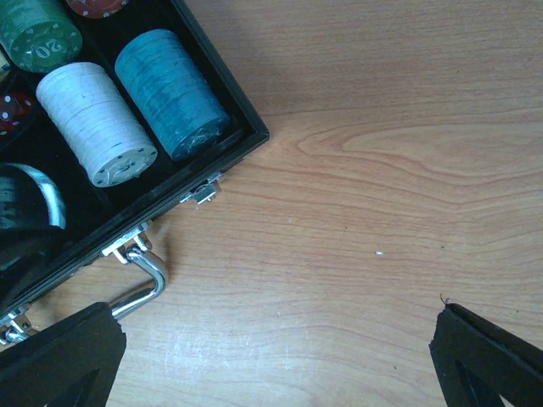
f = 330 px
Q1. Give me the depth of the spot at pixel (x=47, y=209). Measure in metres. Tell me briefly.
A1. Looks like 0.171 m.

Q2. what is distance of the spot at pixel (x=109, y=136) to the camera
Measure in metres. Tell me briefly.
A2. Depth: 0.165 m.

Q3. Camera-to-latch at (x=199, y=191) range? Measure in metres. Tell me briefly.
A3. Its depth is about 0.174 m.

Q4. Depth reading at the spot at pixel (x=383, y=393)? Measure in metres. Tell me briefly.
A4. Its depth is about 0.206 m.

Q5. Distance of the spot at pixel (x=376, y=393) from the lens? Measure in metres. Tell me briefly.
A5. Roughly 0.206 m.

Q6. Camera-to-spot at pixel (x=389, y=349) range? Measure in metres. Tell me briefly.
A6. It's 0.203 m away.

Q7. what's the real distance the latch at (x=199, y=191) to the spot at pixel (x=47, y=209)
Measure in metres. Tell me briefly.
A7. Roughly 0.079 m in a straight line.

